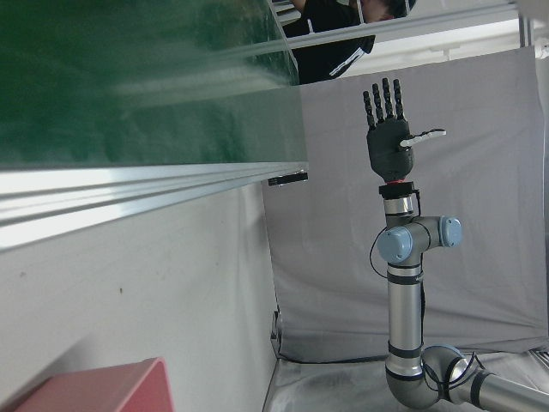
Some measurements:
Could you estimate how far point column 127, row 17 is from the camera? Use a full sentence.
The range from the camera to point column 127, row 17 is 0.5 feet.
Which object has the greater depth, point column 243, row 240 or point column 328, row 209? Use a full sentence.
Of point column 243, row 240 and point column 328, row 209, the one farther from the camera is point column 328, row 209.
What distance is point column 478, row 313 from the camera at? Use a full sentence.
In camera coordinates, point column 478, row 313 has a depth of 4.5 feet.
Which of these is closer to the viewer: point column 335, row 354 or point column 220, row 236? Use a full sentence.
Looking at point column 335, row 354 and point column 220, row 236, what sits nearer the lens is point column 220, row 236.
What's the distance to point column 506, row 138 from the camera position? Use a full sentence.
Looking through the camera, point column 506, row 138 is about 4.2 feet away.
